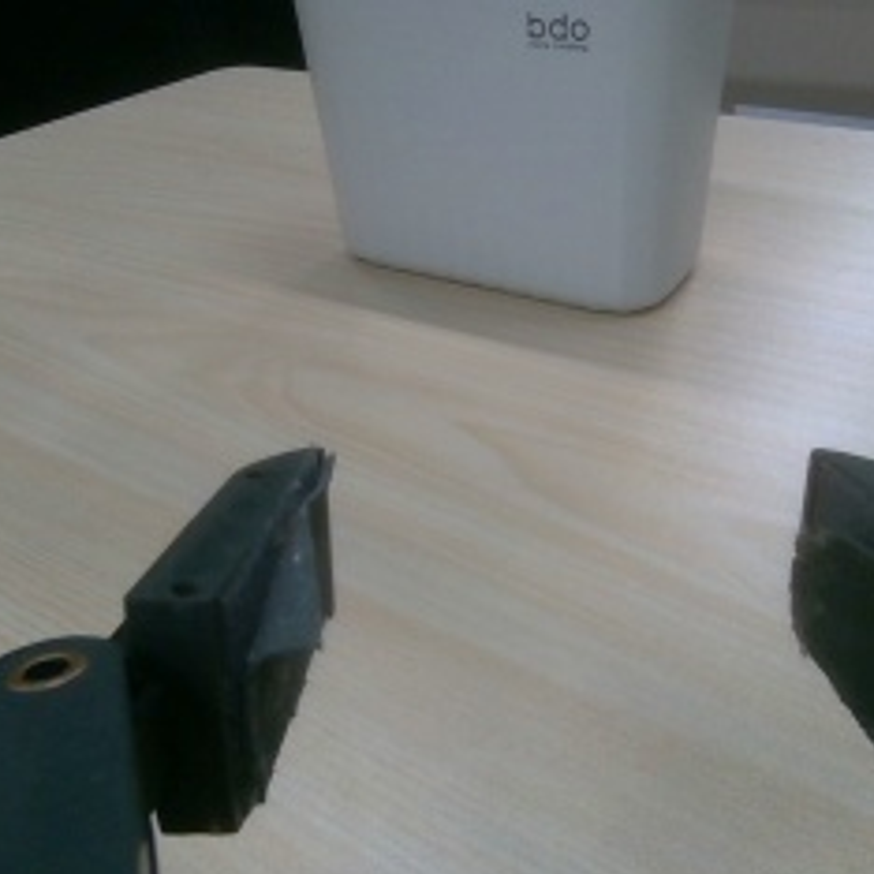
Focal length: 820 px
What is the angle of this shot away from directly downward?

53 deg

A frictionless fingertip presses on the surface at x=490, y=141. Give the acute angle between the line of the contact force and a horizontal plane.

4 deg

